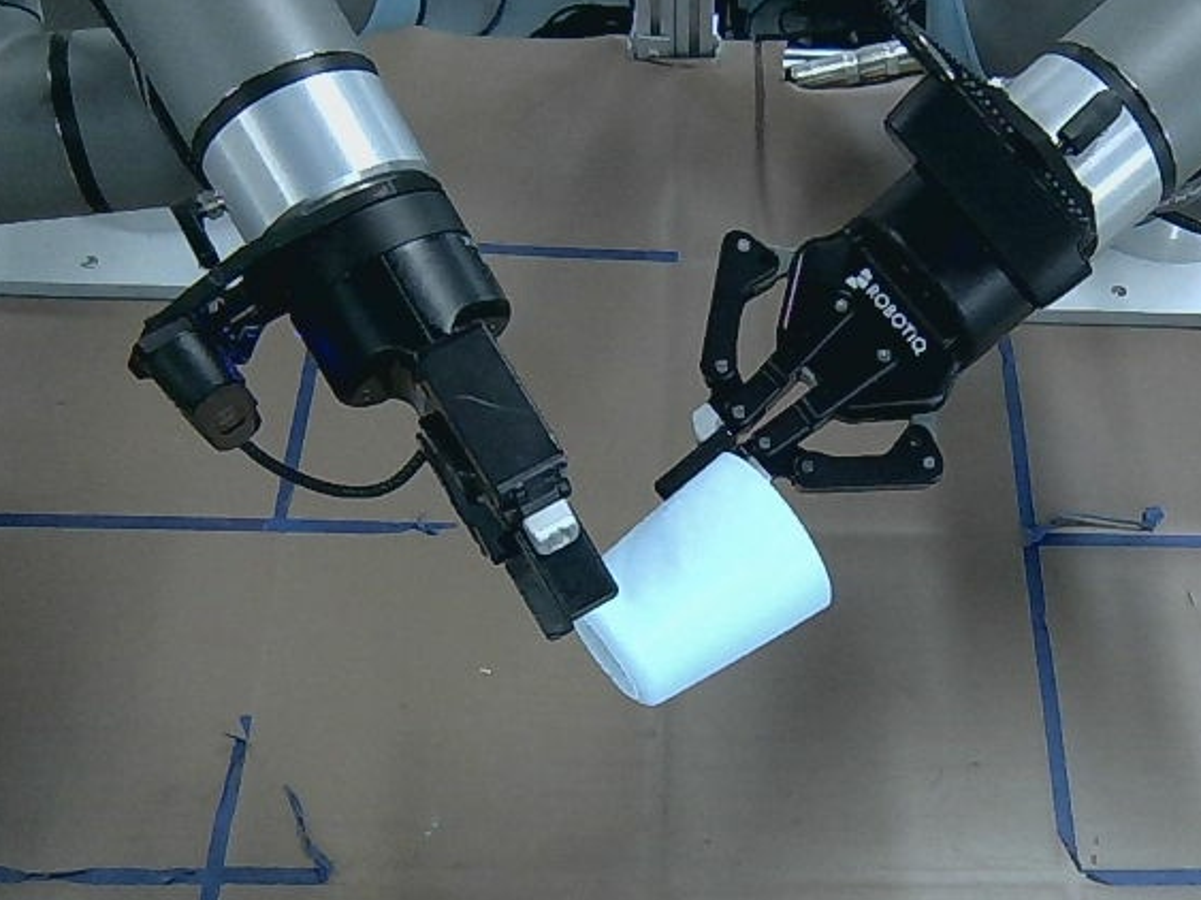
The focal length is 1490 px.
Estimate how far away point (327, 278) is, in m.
0.535
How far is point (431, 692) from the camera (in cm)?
90.6
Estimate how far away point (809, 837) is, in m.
0.871
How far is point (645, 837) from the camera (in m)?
0.866
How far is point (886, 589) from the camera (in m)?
0.956
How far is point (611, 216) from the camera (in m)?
1.104
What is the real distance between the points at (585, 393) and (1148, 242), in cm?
42.7
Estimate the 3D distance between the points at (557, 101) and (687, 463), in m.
0.702
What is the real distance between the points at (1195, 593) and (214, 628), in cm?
62.5
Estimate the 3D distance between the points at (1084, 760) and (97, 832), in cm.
58.1
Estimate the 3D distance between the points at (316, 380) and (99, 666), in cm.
24.8
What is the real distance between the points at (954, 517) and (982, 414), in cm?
9.0
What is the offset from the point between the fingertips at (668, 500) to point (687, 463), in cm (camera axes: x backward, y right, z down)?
1.1, 0.8, -1.3
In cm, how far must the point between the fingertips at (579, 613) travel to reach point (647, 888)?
31.5
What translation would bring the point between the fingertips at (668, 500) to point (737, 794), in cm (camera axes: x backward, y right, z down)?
-28.7, 1.9, 14.5
